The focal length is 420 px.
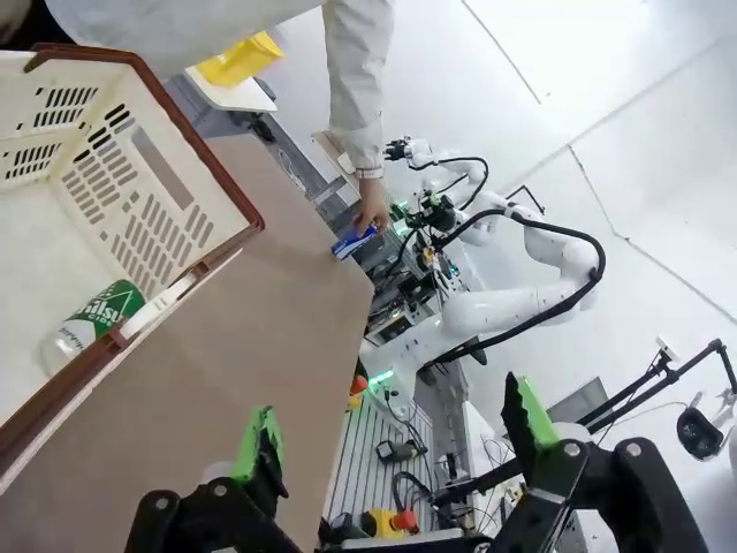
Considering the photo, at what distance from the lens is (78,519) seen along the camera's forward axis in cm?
25.2

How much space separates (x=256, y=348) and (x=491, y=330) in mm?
620

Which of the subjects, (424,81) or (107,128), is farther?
(424,81)

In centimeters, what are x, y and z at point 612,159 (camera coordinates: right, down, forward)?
(267.5, -137.6, 394.5)

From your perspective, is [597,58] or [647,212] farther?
[647,212]

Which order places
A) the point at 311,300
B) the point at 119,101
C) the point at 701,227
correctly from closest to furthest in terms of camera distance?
the point at 119,101 < the point at 311,300 < the point at 701,227

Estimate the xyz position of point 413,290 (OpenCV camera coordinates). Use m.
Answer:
(0.341, 0.054, 3.239)

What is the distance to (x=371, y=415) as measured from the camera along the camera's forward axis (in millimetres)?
1066

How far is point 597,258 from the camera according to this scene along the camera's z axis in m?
0.970

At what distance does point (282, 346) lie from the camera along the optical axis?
0.682m

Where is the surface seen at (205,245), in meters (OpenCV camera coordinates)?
(-0.175, -0.040, 0.418)

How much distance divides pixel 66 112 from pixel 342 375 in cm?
64.4

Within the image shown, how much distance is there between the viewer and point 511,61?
12.092ft

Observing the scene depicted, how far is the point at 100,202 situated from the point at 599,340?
13.110ft

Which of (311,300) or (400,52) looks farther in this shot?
(400,52)

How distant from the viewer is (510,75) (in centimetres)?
376.0

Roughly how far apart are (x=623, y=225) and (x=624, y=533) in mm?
5137

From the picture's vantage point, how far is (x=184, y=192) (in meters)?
0.399

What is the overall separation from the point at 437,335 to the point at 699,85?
4861mm

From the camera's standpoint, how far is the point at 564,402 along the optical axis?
1092mm

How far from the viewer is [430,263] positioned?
297.1 cm

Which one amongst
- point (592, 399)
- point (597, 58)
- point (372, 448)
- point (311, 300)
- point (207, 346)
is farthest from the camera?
point (597, 58)

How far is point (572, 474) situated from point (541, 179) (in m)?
4.648
